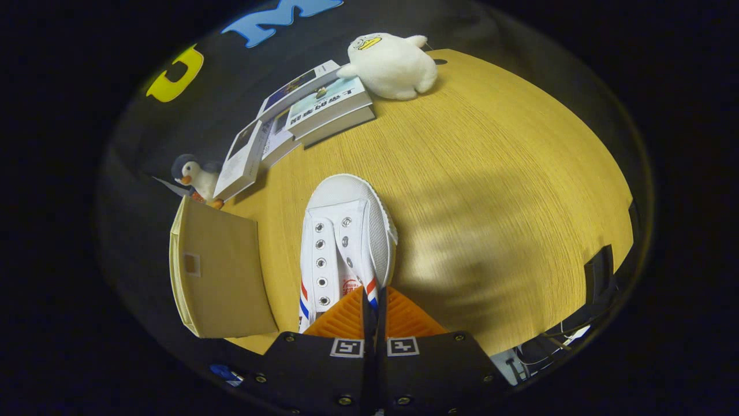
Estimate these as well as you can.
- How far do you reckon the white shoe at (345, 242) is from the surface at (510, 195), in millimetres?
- 200 millimetres.
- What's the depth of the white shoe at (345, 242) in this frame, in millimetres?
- 142 millimetres.
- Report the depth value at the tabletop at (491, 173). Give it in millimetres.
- 203 millimetres.
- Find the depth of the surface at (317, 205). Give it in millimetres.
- 167 millimetres.
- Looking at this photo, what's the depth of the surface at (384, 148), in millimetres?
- 276 millimetres.
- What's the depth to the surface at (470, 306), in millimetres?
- 173 millimetres.
